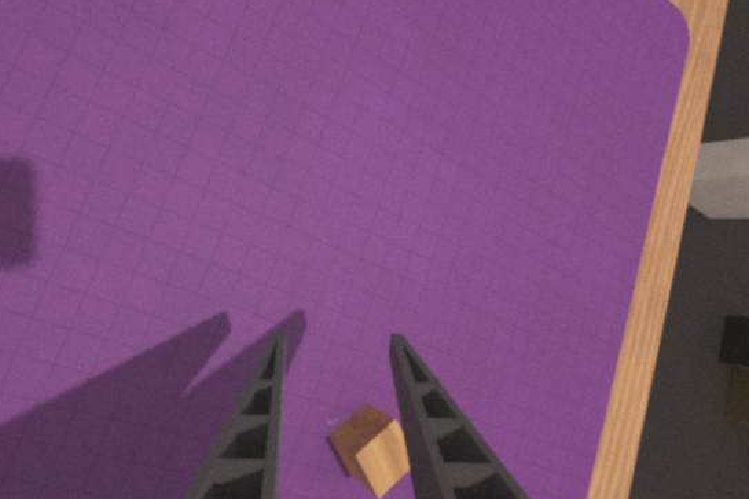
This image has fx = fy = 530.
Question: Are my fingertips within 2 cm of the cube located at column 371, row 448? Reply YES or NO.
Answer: NO

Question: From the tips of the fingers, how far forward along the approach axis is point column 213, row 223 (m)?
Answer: 0.036 m

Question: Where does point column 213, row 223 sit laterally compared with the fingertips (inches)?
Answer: left 1.4 in

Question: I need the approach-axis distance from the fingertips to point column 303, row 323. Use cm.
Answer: 3.5 cm

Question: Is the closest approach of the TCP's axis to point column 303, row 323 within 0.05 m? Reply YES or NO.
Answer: YES

